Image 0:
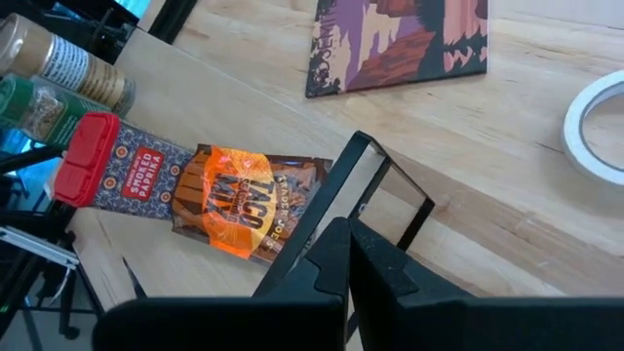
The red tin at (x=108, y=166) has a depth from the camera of 8 in.
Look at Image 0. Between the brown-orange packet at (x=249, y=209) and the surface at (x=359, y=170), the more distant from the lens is the brown-orange packet at (x=249, y=209).
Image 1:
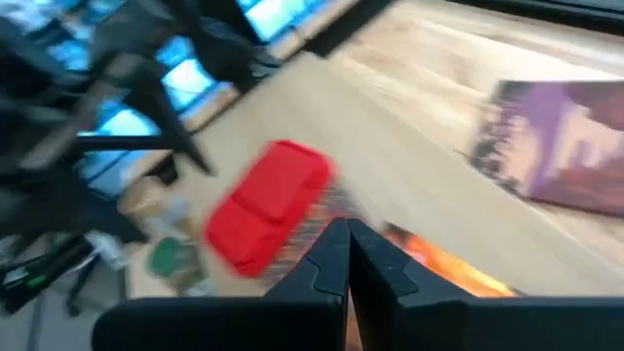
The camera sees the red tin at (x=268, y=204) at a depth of 6 in.
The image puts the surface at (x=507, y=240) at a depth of 7 in.
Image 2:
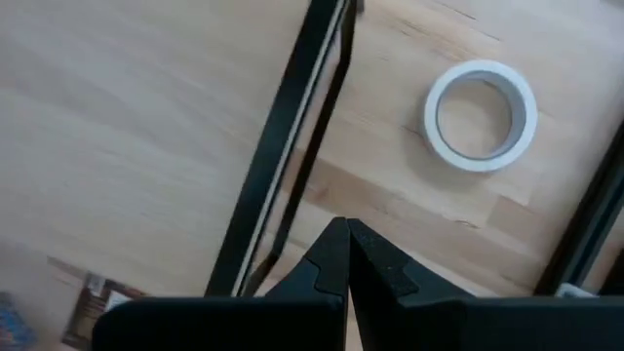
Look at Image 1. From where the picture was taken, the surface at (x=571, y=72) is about 15 in away.
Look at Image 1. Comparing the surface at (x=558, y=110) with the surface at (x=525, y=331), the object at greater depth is the surface at (x=558, y=110).
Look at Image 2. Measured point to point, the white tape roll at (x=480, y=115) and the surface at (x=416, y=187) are 4 in apart.
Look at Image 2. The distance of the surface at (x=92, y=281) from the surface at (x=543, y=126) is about 19 in.
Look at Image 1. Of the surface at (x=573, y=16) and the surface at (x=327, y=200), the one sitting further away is the surface at (x=573, y=16).
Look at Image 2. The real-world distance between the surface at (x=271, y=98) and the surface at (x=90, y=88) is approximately 4 in.
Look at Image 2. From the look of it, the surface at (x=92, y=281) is 12 in from the camera.
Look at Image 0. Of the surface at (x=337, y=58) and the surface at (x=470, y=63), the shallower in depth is the surface at (x=470, y=63).
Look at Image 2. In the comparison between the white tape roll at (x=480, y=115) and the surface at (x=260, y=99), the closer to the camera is the surface at (x=260, y=99).
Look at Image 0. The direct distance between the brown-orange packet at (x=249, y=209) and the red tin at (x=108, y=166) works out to 4 in.
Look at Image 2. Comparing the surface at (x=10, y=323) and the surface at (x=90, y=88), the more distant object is the surface at (x=10, y=323).
